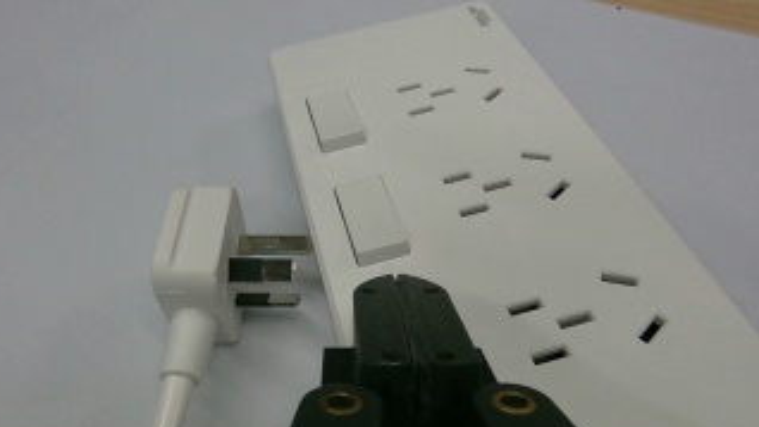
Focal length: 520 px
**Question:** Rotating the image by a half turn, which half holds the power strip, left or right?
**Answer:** left

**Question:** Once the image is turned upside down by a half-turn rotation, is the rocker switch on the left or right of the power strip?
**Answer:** right

